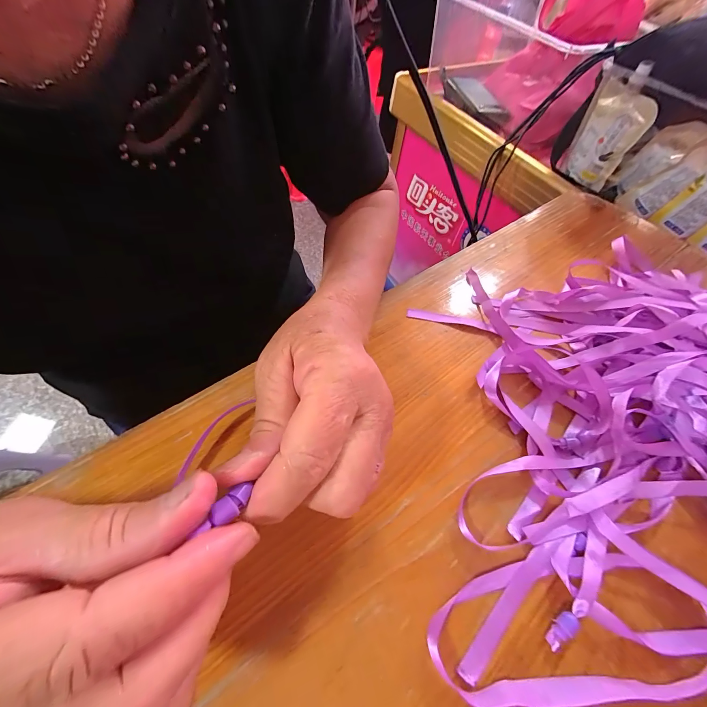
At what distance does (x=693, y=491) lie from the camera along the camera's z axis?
19.4 centimetres

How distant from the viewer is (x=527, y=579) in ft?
0.563

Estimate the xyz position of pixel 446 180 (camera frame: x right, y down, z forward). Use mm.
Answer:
(197, -365, 652)

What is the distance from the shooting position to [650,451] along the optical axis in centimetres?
20.6

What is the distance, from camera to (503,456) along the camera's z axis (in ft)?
0.682

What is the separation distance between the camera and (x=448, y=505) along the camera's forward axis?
0.189 meters

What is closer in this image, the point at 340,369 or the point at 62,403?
the point at 340,369

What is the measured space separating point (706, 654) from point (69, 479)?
362 millimetres

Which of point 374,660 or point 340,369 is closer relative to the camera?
point 340,369

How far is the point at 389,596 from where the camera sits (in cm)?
16.2

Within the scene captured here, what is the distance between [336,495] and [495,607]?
4.85 inches

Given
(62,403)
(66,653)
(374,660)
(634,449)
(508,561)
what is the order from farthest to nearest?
(62,403) → (634,449) → (508,561) → (374,660) → (66,653)

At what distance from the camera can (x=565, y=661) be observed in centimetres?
15.6

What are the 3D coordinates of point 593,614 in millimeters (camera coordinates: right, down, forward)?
(124, 134, 159)

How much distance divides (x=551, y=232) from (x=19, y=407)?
1.360 meters

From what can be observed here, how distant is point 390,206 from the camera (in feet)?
0.978

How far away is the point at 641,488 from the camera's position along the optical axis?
0.639 feet

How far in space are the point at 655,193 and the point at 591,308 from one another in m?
0.326

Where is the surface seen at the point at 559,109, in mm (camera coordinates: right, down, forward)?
(368, -437, 553)

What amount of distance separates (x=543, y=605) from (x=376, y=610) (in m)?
0.091

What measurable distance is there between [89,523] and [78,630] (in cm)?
3.4

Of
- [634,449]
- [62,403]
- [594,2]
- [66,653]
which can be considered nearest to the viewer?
[66,653]

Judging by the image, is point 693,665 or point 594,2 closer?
point 693,665
